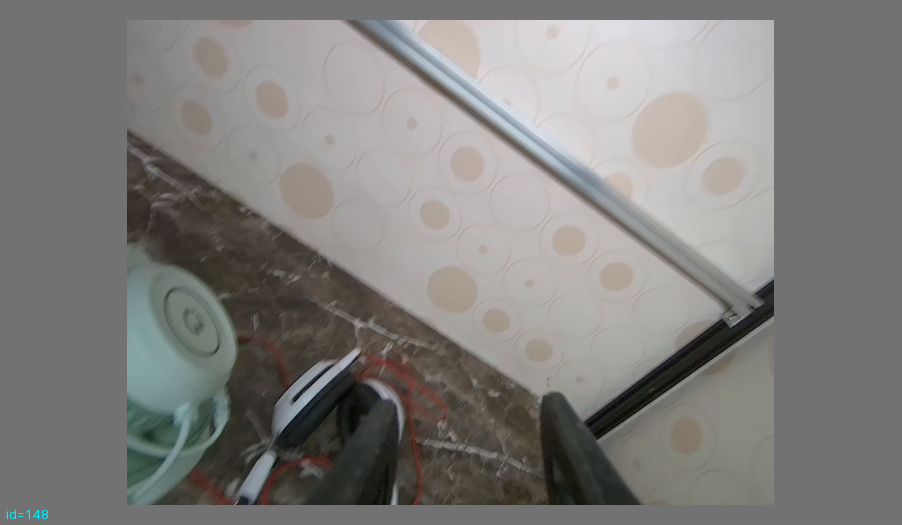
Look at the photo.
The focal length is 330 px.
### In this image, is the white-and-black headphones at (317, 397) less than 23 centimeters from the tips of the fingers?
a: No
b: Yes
a: No

